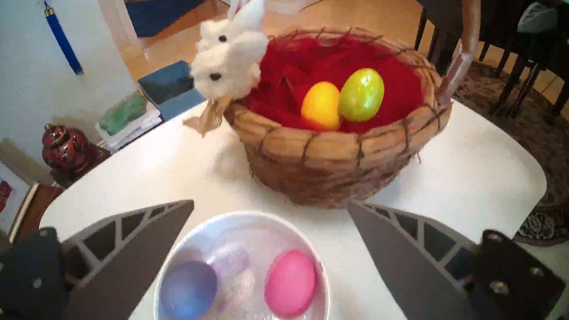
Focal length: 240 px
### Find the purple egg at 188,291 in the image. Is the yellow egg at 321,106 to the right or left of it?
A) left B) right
B

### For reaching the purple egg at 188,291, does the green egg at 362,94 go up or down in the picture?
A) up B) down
B

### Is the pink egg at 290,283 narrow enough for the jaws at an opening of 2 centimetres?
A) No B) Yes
A

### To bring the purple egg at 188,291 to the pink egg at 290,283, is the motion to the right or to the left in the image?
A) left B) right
B

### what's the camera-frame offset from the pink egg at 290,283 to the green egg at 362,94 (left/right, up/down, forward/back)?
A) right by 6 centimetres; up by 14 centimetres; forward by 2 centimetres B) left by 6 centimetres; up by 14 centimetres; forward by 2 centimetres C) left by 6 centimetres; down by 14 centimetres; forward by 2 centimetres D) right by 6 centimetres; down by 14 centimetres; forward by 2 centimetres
A

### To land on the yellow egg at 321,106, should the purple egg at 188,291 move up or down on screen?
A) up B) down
A

